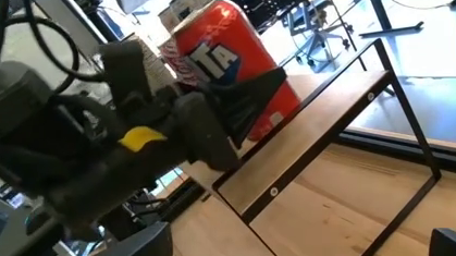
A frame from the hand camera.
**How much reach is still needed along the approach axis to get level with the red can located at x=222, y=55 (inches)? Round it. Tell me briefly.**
Close to 8 in.

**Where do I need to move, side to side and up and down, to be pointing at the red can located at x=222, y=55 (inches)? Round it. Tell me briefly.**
Go 2 in to the left and 2 in up.

